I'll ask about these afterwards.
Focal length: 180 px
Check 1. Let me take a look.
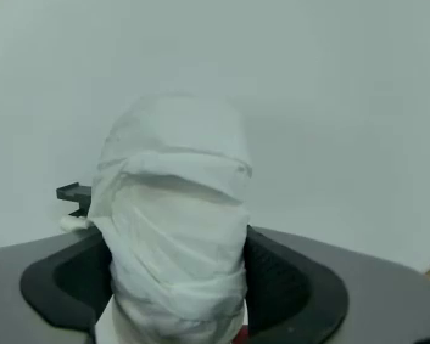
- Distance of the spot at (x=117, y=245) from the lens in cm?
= 8.3
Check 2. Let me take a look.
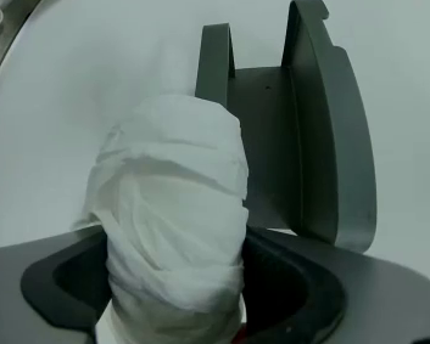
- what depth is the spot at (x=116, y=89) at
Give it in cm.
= 19.9
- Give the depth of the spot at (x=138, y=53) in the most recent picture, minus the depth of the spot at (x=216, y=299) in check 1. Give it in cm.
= 11.1
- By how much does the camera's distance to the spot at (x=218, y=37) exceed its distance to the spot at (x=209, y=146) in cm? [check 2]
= 4.8
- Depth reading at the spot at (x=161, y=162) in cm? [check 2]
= 6.9
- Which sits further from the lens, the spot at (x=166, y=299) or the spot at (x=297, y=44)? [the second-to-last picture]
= spot at (x=297, y=44)
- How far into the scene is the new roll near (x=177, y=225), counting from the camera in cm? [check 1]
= 8.6
